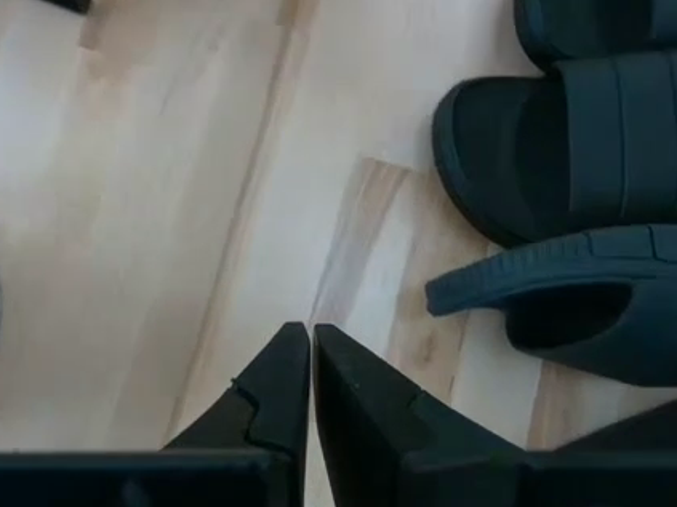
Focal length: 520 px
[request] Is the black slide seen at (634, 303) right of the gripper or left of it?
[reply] Right
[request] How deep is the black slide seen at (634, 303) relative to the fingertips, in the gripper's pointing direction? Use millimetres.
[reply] About 86 mm
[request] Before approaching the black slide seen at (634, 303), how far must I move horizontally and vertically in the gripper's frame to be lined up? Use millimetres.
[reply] Right 134 mm, down 30 mm
